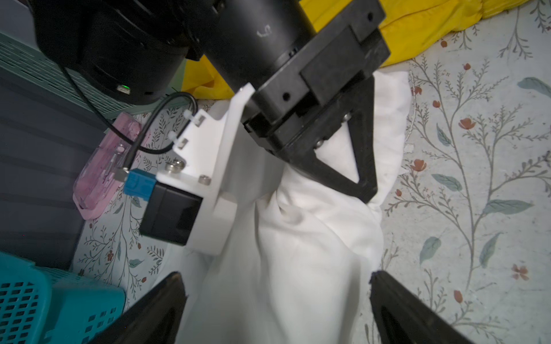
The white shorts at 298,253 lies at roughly 110 mm from the camera.
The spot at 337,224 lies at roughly 117 mm from the camera.
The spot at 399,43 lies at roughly 224 mm from the camera.
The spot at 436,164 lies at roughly 187 mm from the camera.
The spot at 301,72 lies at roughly 76 mm from the camera.
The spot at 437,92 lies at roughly 204 mm from the camera.
